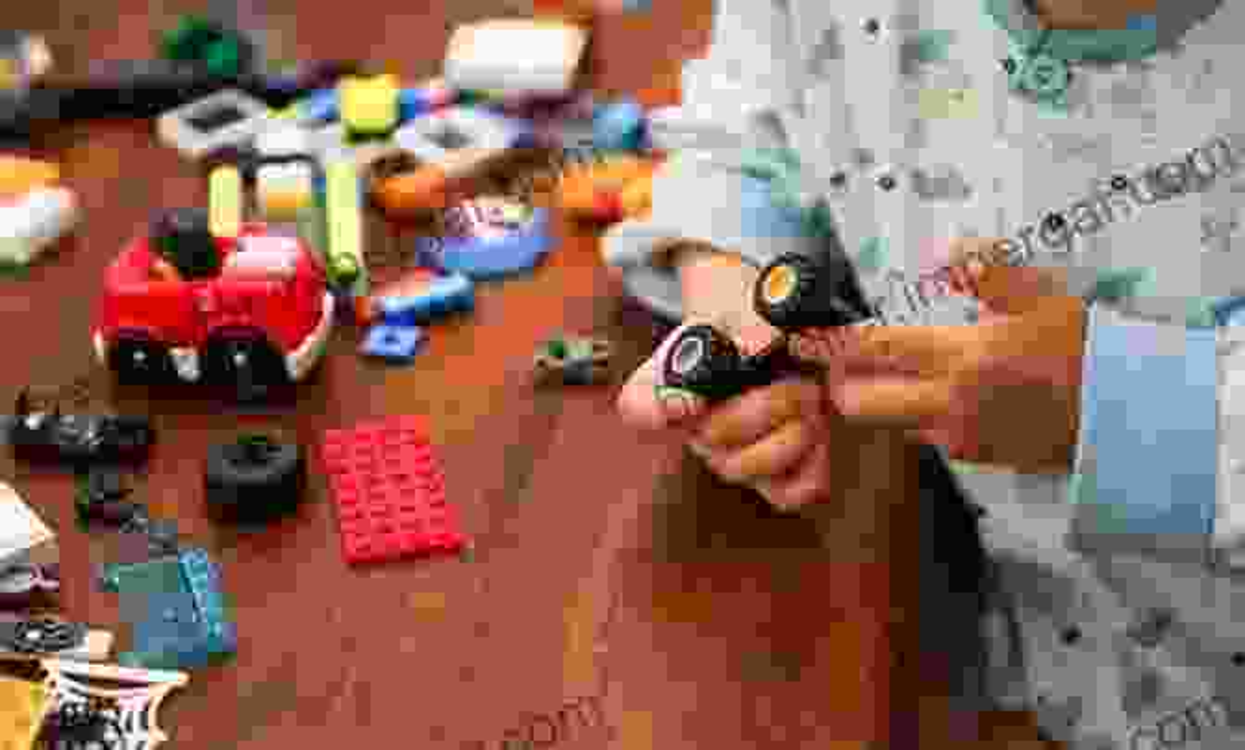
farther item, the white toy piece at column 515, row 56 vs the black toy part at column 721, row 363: the white toy piece
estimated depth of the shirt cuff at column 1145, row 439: 0.715 m
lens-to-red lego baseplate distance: 0.789 m
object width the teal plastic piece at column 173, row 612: 0.037 m
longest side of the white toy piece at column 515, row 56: 0.052 m
